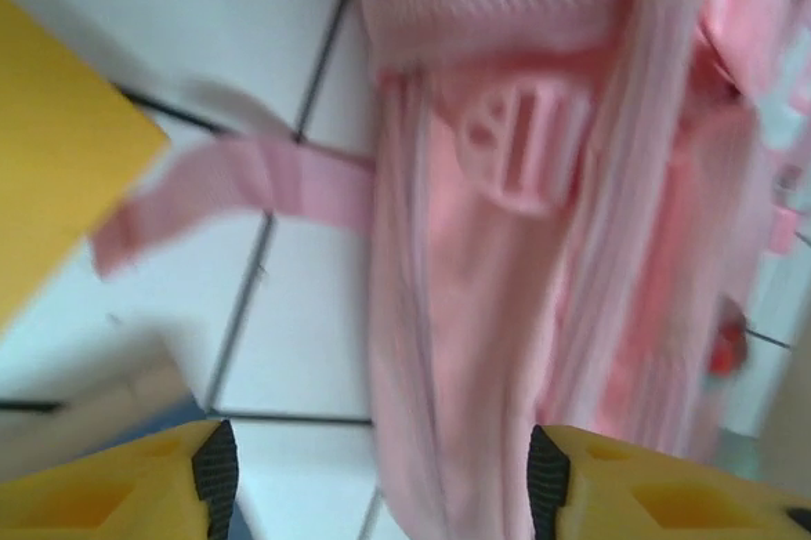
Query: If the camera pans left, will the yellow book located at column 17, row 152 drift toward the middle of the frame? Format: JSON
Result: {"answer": "yes"}
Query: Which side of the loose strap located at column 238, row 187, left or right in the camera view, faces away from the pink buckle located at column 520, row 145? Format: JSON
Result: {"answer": "left"}
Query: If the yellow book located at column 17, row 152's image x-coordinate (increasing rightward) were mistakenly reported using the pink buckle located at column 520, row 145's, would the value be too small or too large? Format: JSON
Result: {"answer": "too large"}
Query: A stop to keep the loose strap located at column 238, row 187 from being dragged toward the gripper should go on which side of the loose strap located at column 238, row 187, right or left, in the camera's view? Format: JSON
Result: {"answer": "right"}
